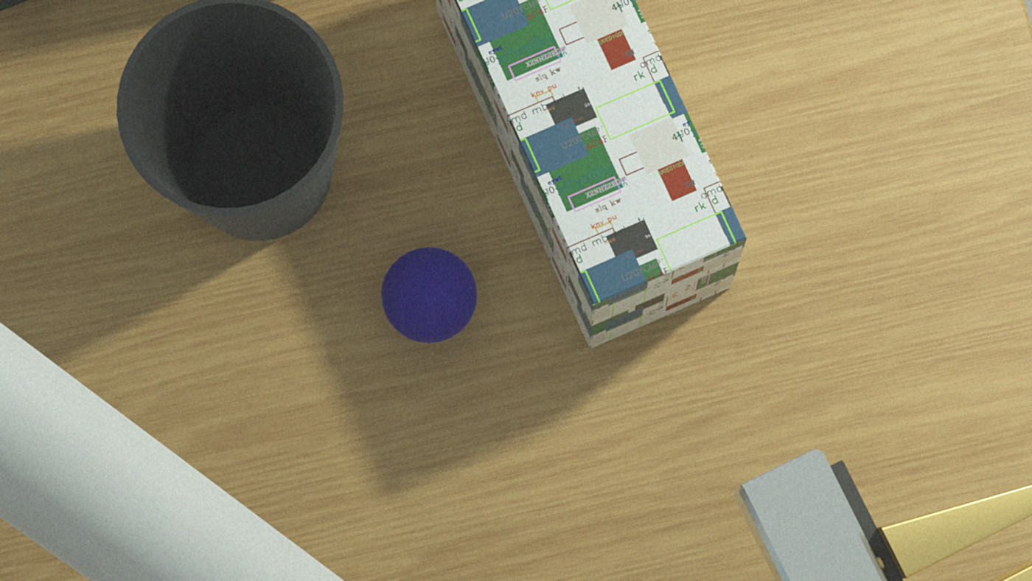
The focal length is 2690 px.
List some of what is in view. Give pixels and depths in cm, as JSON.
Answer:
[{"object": "ball", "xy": [429, 295], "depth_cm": 109.4}]

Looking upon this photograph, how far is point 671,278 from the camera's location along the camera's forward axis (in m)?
1.05

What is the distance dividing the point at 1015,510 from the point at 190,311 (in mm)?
359

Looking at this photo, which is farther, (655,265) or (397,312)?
(397,312)

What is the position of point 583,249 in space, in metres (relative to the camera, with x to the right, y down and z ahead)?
(0.026, -0.016, 1.036)

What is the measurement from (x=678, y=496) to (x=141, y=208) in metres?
0.26

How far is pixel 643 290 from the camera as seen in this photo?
1049 millimetres

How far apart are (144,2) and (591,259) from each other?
25.3cm

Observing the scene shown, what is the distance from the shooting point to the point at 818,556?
0.99 metres

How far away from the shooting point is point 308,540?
3.658 ft

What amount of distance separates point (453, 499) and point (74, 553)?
0.28m

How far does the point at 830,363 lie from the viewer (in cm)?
112.6

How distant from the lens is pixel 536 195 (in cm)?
107.0

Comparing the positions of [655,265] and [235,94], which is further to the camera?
[235,94]

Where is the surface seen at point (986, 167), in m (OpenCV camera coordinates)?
(0.200, -0.052, 1.141)

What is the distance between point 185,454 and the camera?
112.3 centimetres

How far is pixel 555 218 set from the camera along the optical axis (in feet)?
3.41
